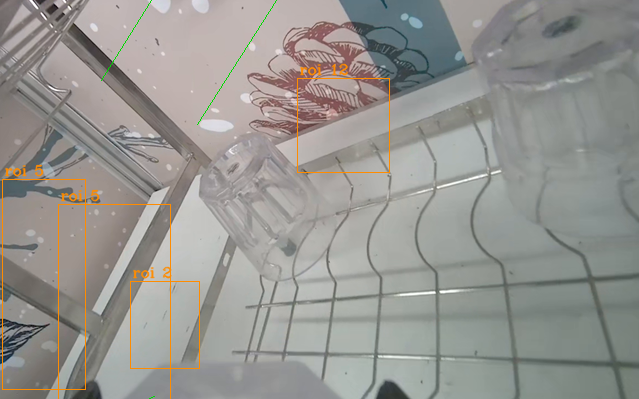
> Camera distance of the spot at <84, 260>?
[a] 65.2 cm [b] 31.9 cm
[a]
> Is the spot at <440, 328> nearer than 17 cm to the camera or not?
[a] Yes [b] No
[b]
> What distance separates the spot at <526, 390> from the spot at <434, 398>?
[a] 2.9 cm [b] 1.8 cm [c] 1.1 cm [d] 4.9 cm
[d]
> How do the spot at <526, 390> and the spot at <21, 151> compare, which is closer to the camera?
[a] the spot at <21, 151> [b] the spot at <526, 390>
[b]
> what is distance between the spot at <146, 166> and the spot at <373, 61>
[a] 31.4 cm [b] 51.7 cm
[b]
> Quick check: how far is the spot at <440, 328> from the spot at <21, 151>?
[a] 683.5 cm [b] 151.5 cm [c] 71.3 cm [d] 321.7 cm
[c]
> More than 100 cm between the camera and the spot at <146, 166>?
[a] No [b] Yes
[a]
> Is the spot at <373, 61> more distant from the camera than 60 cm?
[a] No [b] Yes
[a]
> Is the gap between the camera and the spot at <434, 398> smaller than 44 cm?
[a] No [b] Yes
[b]
